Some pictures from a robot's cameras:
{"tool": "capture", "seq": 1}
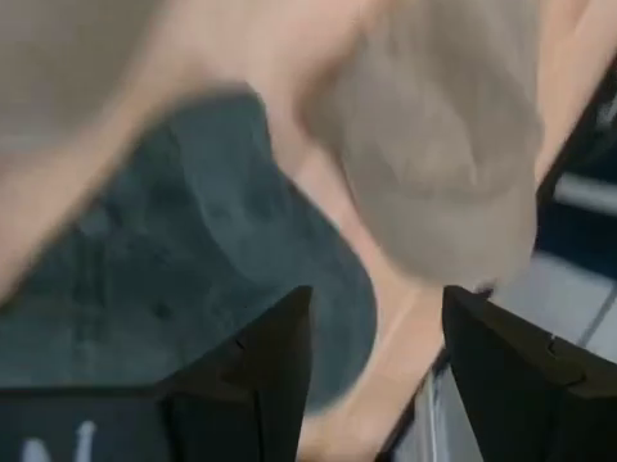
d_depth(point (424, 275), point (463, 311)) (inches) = 8.3
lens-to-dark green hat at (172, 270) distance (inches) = 9.6
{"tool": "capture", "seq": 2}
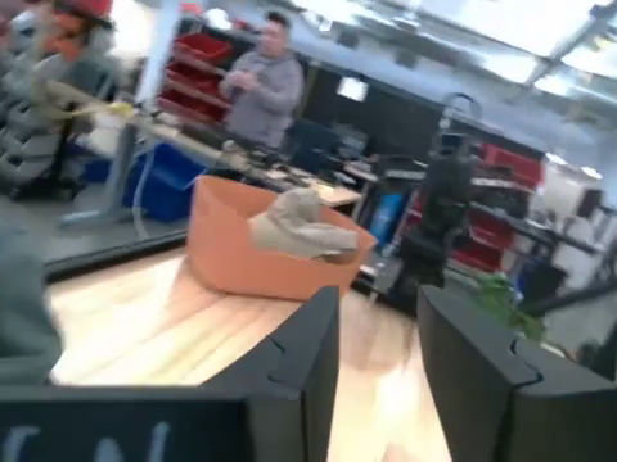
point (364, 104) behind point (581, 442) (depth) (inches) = 169.5
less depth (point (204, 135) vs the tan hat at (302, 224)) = tan hat at (302, 224)
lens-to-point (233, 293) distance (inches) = 22.4
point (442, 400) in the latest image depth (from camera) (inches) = 3.4
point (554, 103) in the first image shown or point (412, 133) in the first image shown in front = point (412, 133) in the first image shown
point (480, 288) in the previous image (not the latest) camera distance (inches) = 12.0
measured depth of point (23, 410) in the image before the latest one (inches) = 1.5
